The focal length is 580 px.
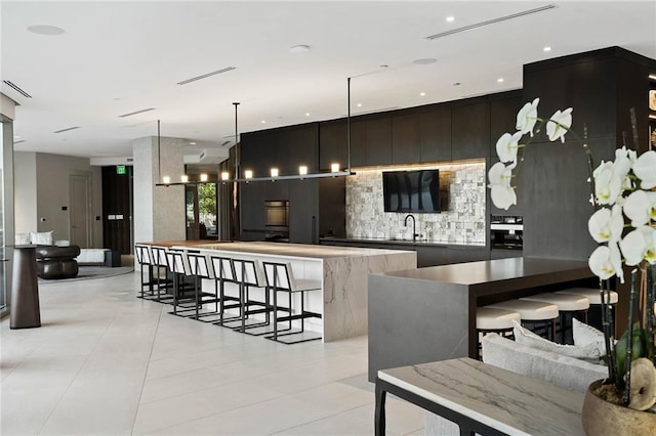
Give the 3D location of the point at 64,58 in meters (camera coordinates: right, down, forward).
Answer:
(-2.68, -1.62, 5.86)

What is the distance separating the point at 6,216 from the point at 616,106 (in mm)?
7982

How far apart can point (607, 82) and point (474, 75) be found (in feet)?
5.11

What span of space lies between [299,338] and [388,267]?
140 centimetres

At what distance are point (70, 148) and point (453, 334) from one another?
13.6 meters

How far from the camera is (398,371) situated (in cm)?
226

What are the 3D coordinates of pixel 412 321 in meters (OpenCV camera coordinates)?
(0.64, 0.78, 4.35)

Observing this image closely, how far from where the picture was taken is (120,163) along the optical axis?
17.8 meters

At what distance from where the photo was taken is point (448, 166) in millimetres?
9188

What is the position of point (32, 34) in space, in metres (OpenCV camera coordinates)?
(-2.58, -1.60, 5.03)

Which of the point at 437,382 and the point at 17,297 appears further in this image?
the point at 17,297

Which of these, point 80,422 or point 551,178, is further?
point 551,178

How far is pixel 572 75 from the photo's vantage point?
6008 mm

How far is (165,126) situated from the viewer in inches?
431

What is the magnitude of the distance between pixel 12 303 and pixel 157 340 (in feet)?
7.20

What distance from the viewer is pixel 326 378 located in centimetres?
497

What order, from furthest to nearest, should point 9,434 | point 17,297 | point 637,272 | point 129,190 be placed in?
point 129,190 > point 17,297 > point 9,434 > point 637,272

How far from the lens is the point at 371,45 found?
18.1 ft

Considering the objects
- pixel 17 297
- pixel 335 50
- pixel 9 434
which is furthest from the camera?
pixel 17 297

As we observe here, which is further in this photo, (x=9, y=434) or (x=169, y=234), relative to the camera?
(x=169, y=234)

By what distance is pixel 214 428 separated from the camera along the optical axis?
383 cm

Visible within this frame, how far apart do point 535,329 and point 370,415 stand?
2600mm

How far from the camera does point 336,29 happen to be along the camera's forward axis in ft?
16.4
